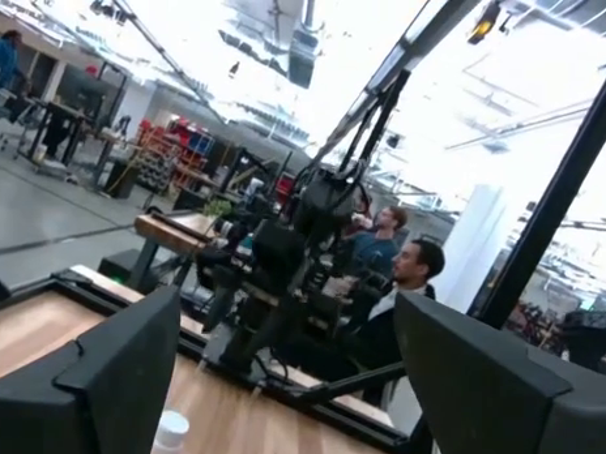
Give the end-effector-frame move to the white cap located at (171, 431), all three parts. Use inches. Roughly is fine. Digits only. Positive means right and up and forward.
[-4, -11, 10]
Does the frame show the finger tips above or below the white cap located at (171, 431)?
above
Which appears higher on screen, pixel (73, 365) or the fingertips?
the fingertips
